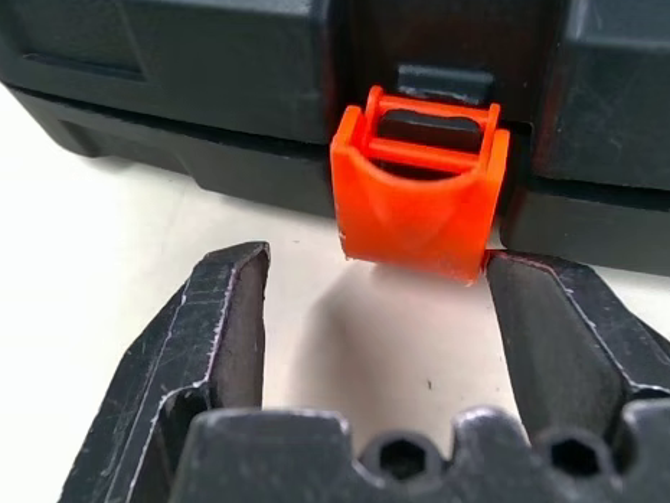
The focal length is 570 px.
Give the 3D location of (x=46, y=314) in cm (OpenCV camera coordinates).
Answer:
(-6.8, 1.5, 13.5)

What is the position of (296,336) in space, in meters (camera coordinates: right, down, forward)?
(-0.008, 0.018, 0.124)

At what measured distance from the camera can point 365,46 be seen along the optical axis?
0.321ft

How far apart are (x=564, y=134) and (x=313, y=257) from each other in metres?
0.065

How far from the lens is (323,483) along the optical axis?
5.5cm

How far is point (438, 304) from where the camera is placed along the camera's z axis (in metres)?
0.125

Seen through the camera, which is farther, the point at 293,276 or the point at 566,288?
the point at 293,276

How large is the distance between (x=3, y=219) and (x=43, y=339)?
0.141 ft

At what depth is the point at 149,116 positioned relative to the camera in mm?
127

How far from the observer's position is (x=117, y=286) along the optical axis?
0.137 metres

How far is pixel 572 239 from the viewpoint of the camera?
11.0cm

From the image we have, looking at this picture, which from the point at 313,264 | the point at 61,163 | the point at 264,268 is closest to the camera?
the point at 264,268

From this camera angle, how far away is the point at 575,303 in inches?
3.04

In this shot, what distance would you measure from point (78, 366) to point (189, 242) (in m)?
0.038

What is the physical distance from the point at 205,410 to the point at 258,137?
2.67 inches

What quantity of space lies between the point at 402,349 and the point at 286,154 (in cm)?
4.7

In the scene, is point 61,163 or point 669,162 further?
point 61,163

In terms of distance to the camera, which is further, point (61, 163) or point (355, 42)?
point (61, 163)

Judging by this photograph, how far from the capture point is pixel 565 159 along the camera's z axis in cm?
9.2

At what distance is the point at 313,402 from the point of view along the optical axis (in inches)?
4.56

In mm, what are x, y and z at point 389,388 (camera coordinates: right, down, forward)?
(11, 28, 116)

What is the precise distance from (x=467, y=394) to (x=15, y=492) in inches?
3.60

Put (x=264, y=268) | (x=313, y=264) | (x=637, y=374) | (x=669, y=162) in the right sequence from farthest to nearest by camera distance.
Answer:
(x=313, y=264), (x=264, y=268), (x=669, y=162), (x=637, y=374)
